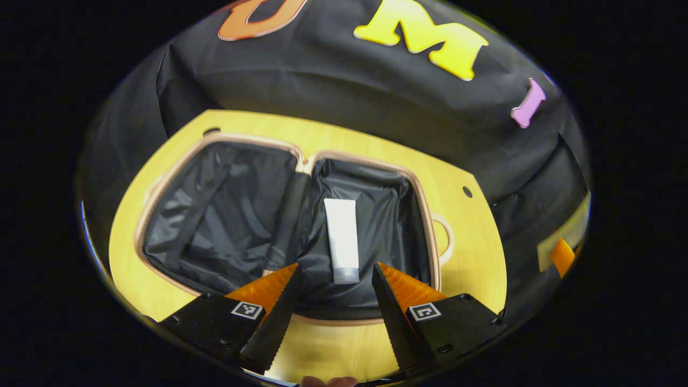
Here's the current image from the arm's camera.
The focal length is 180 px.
distance camera the spot at pixel (277, 288)
(a) 96 mm
(b) 159 mm
a

What's the distance between the wooden table located at (473, 252) and the white tube located at (342, 239)?
(a) 380 mm
(b) 117 mm
(c) 684 mm
(d) 211 mm
a

Say which is nearer to the lens: the spot at pixel (259, 93) or the white tube located at (342, 239).
(a) the spot at pixel (259, 93)
(b) the white tube located at (342, 239)
b

